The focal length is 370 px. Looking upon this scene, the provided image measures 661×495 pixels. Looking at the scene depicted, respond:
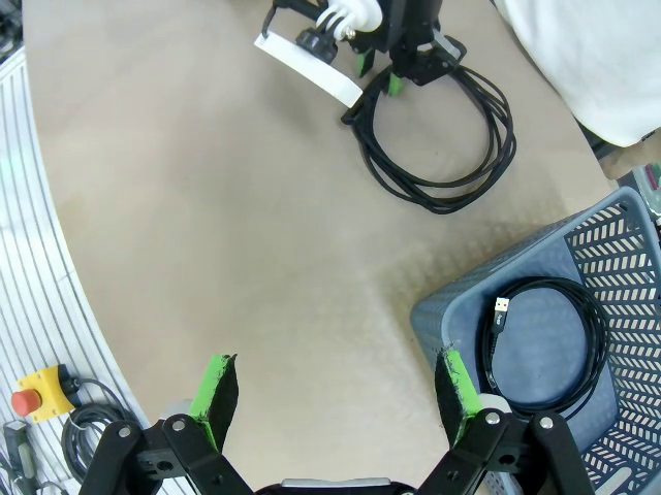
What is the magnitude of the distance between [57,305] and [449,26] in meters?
0.677

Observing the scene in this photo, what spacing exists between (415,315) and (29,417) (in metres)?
0.644

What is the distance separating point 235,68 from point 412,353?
1.139 feet

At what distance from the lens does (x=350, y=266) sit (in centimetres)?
35.0

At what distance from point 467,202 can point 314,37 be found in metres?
0.217

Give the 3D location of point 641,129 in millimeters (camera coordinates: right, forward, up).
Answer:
(376, 322, 152)

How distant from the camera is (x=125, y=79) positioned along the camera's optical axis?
1.166ft

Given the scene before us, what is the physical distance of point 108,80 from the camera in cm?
35.5

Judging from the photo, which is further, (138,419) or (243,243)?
(138,419)

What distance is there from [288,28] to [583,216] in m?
0.353

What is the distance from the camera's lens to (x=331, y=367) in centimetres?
34.2

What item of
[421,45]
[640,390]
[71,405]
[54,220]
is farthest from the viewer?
[54,220]

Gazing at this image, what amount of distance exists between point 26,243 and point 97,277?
0.297 metres

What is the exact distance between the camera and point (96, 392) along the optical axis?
0.463m

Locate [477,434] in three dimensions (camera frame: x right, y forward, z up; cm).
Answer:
(3.8, 8.5, -4.7)

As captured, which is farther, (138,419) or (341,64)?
(138,419)

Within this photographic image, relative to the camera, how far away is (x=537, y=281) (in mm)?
345

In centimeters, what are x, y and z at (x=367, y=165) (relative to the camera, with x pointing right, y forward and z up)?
(3.5, 35.9, 8.8)

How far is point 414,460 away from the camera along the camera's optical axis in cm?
33.8

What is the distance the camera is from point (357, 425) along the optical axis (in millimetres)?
339

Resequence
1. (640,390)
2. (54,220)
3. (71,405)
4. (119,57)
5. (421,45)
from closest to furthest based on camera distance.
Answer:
1. (421,45)
2. (640,390)
3. (119,57)
4. (71,405)
5. (54,220)

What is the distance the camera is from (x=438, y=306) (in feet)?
0.866

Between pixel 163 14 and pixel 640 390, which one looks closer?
pixel 640 390
